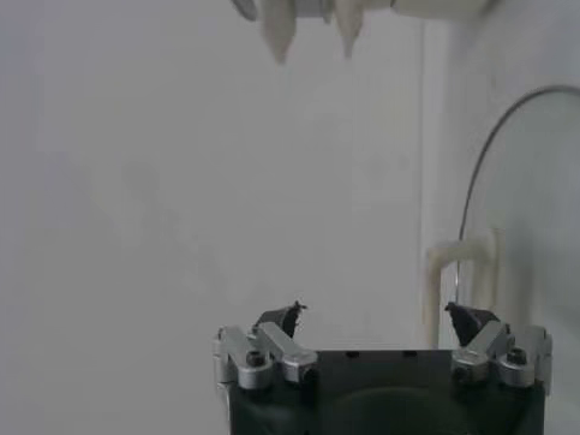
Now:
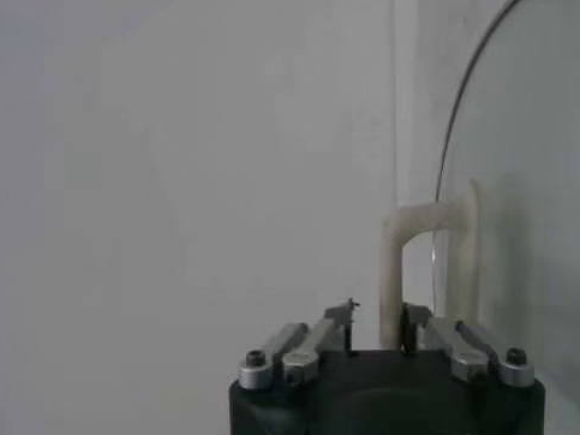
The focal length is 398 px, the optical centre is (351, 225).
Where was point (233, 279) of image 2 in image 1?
[273, 297]
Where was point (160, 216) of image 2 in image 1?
[213, 240]
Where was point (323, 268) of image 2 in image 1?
[352, 291]
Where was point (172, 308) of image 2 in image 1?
[219, 321]
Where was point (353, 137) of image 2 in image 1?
[382, 176]
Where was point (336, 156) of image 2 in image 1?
[367, 192]
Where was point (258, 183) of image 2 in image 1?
[299, 214]
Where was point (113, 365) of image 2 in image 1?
[165, 370]
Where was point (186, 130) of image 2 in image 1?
[240, 167]
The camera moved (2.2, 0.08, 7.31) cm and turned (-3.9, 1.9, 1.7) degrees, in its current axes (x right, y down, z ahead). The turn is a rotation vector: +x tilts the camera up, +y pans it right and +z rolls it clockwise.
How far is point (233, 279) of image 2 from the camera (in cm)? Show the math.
Match in image 1: (273, 297)
Lens distortion: small
Corrected for the turn = (273, 297) rotated by (3.9, -1.9, -1.7) degrees = (262, 272)
Disparity in x = 262 - 233 = 29 px
Pixels from centre = 262 - 351 = -89 px
Depth = (focal length × move right - pixels from centre × move ahead) / disparity = (398 × 2.2 - (-89) × 7.31) / 29 = (875.6 - (-650.59)) / 29 = 1526.19 / 29 = 52.6 cm
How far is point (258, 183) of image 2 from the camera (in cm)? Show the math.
Match in image 1: (299, 214)
Lens distortion: small
Corrected for the turn = (299, 214) rotated by (3.9, -1.9, -1.7) degrees = (285, 188)
Disparity in x = 285 - 258 = 27 px
Pixels from centre = 285 - 351 = -66 px
Depth = (focal length × move right - pixels from centre × move ahead) / disparity = (398 × 2.2 - (-66) × 7.31) / 27 = (875.6 - (-482.46)) / 27 = 1358.06 / 27 = 50.3 cm
